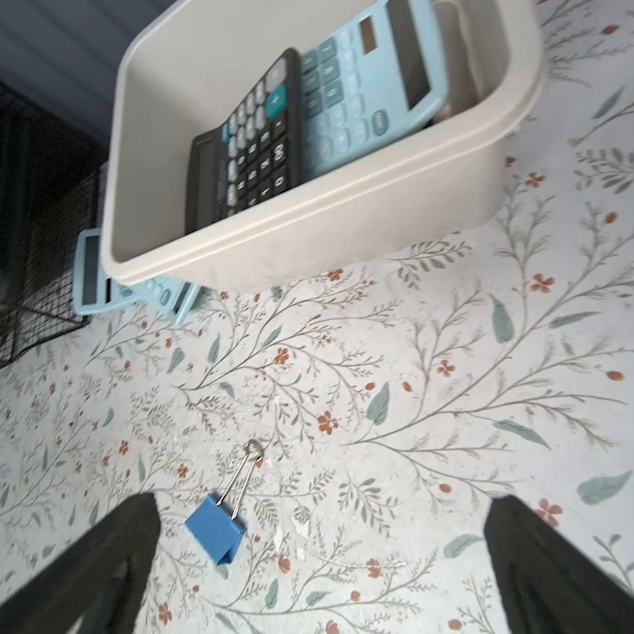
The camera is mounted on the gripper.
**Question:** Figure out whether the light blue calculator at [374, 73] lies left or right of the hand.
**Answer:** right

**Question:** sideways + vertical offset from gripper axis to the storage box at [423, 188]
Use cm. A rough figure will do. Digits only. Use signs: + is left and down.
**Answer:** [-5, -6]

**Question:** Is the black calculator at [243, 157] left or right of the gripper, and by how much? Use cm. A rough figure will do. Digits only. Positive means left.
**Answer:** 7

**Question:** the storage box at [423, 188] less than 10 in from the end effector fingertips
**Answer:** Yes.

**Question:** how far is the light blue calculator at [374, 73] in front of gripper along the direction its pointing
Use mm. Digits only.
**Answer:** 237

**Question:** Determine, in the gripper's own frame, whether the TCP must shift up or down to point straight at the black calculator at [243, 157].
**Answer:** up

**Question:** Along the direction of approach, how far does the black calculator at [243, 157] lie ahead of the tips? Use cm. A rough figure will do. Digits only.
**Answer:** 25

